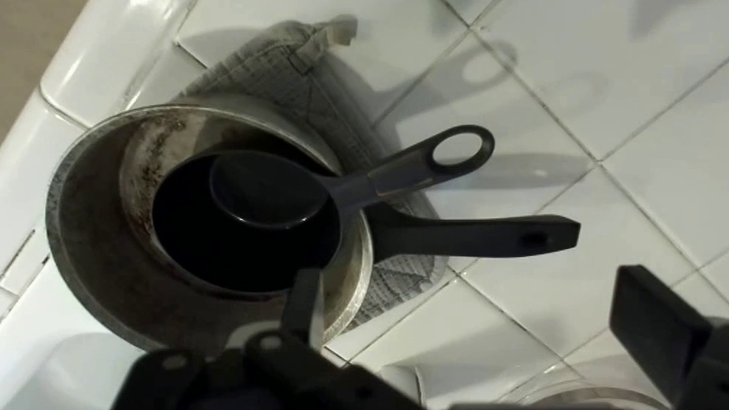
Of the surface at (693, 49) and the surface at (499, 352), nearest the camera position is the surface at (693, 49).
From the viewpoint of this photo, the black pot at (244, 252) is 33.7 cm away.
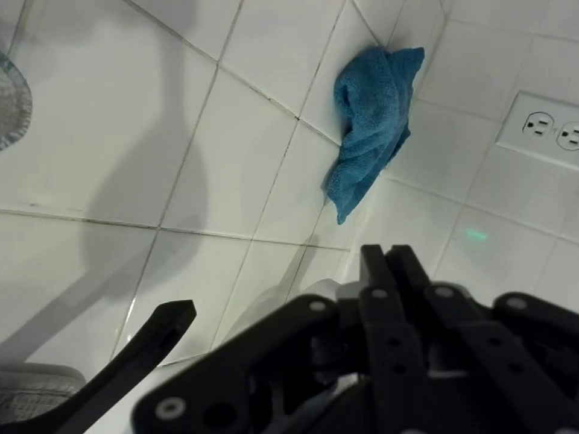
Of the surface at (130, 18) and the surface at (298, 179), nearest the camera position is the surface at (130, 18).
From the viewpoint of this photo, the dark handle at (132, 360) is 24.4 cm away.
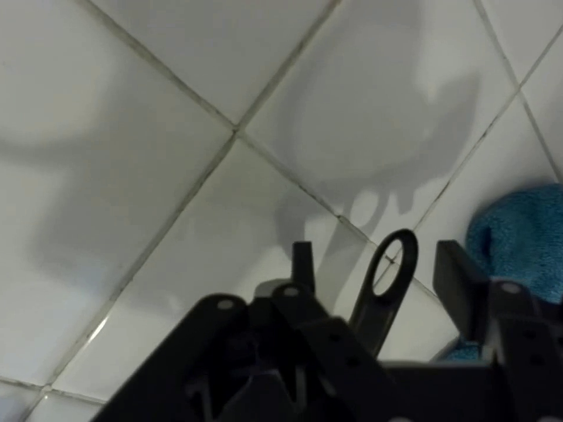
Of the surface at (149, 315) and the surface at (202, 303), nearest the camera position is the surface at (202, 303).
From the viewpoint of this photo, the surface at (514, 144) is 23.2 cm away.
